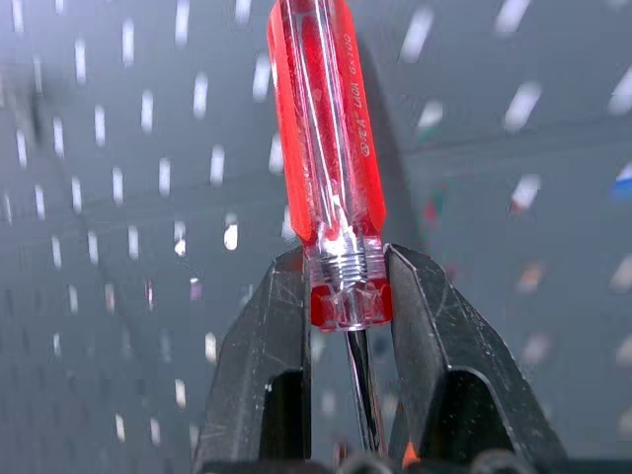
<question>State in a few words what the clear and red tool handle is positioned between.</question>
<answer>Between the two dark gripper fingers</answer>
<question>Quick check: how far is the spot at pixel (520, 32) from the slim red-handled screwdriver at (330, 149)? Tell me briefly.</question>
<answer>Straight line: 2.4 inches.</answer>
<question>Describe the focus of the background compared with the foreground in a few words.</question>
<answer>Background blurry, foreground sharper</answer>
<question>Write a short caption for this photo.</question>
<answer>Gripper holding a red-handled screwdriver</answer>
